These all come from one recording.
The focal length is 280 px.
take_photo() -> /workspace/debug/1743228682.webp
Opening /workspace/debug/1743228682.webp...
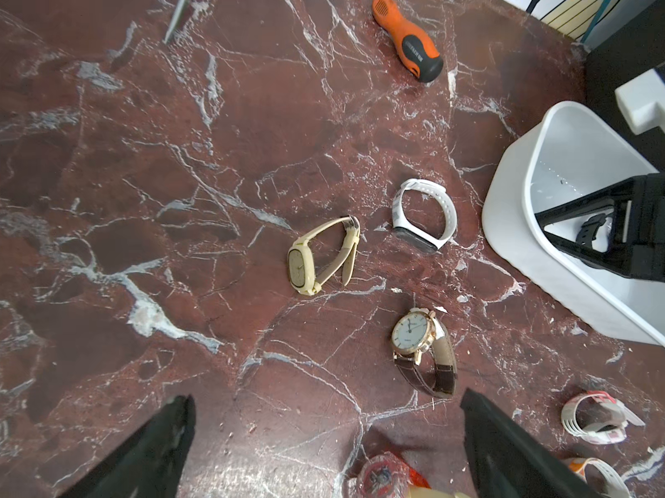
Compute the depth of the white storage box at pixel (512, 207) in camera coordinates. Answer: roughly 258 mm
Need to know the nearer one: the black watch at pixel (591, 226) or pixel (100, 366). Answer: pixel (100, 366)
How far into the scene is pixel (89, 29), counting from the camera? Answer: roughly 220 mm
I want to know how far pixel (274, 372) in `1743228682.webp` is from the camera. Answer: roughly 218 mm
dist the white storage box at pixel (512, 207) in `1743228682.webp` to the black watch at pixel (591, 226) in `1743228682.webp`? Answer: roughly 139 mm
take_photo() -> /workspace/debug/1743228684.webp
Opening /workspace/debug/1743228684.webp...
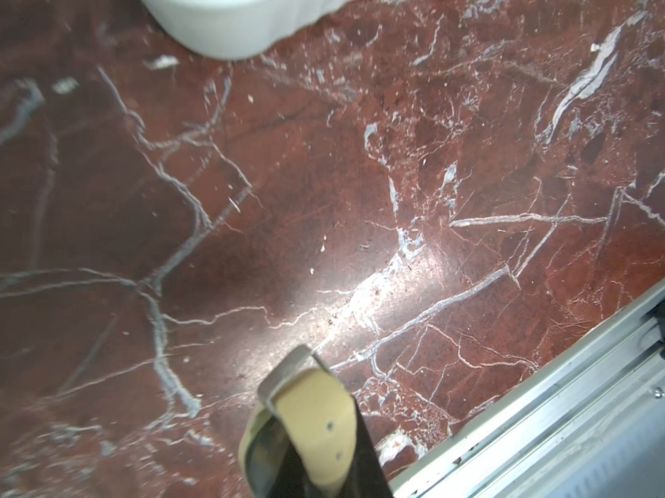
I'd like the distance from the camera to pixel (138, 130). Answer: roughly 150 mm
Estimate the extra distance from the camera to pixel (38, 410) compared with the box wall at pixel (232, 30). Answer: roughly 35 mm
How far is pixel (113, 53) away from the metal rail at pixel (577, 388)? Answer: roughly 397 mm
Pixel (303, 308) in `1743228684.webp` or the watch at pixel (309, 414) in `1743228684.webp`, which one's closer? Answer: the watch at pixel (309, 414) in `1743228684.webp`
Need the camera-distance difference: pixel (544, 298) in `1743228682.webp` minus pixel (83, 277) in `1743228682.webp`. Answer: roughly 122 mm
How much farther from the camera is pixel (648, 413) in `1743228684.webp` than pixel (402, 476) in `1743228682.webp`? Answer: 56 mm
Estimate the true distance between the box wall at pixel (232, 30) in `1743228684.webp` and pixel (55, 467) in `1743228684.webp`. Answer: roughly 239 mm
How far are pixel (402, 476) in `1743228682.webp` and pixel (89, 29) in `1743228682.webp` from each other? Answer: roughly 405 mm
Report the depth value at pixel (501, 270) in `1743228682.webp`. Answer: roughly 302 mm
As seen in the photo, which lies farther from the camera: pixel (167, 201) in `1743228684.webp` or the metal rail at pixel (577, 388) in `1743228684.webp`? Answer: the metal rail at pixel (577, 388) in `1743228684.webp`
